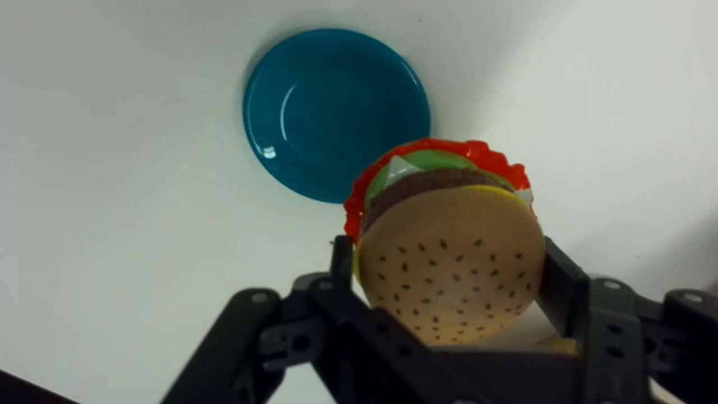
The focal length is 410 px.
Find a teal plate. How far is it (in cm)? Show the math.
Location: (330, 112)
Edge pixels: (259, 162), (398, 54)
Size in the image = √((398 - 259)² + (162 - 54)²) = 176 px
Physical size ≈ 9.7 cm
Depth = focal length × physical size / size in the image = 410 × 9.7 / 176 = 22.6 cm
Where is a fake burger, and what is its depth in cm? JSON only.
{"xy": [454, 224], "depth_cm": 12.9}
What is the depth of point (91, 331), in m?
0.361
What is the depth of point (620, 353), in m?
0.086
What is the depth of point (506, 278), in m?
0.133
